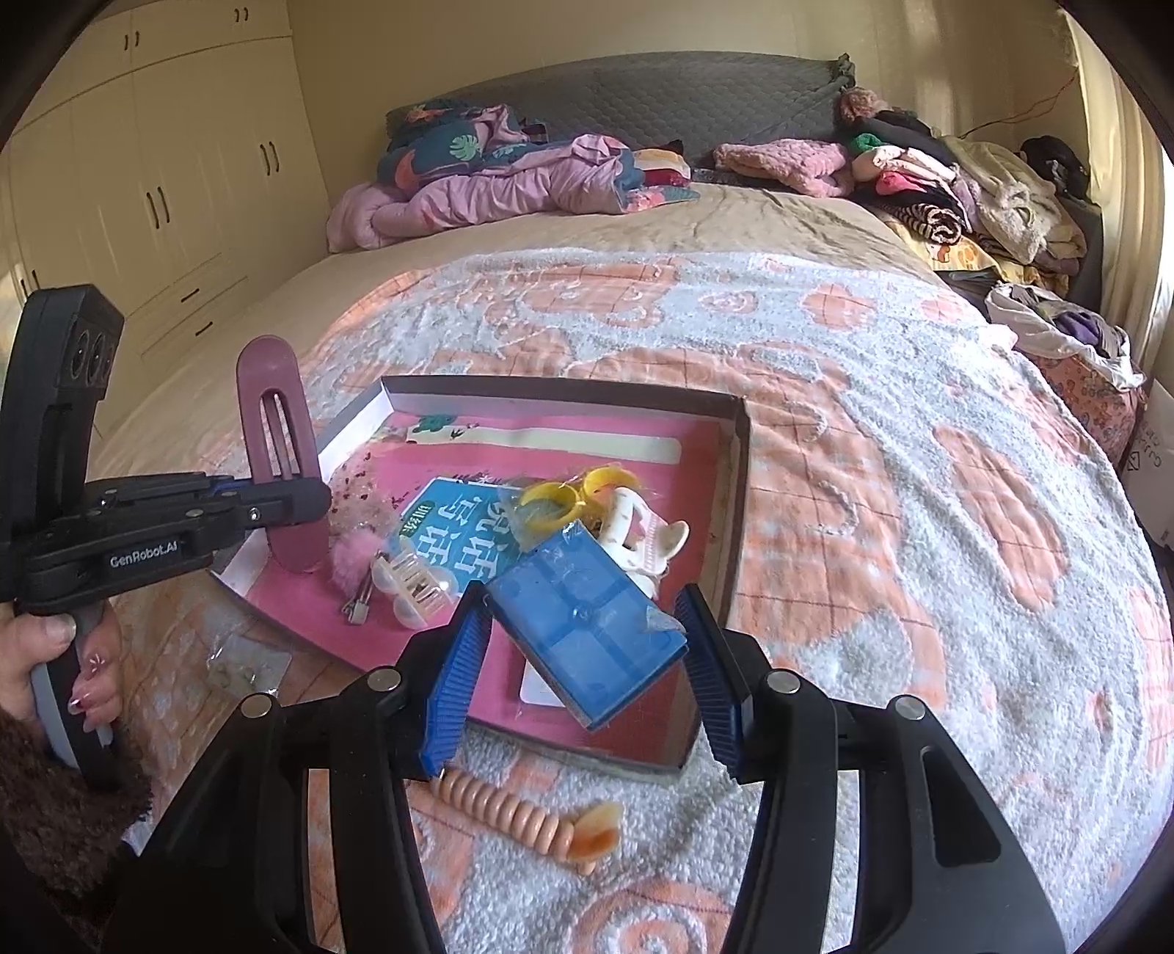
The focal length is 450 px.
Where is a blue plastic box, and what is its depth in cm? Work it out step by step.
Pixel: (588, 635)
Endpoints: (532, 665), (632, 580)
Apparent size = sqrt((632 - 532)^2 + (665 - 580)^2) = 131 px
True size: about 2.9 cm
Distance = focal length * true size / apparent size = 450 * 2.9 / 131 = 10.0 cm
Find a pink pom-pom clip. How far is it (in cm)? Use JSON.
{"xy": [356, 561], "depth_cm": 21.7}
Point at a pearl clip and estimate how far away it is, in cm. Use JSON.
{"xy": [411, 587], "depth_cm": 20.3}
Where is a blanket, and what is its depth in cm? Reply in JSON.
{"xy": [918, 456], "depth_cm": 25.7}
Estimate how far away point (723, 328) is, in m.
0.430
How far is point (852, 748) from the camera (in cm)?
6.0
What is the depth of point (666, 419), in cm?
30.0
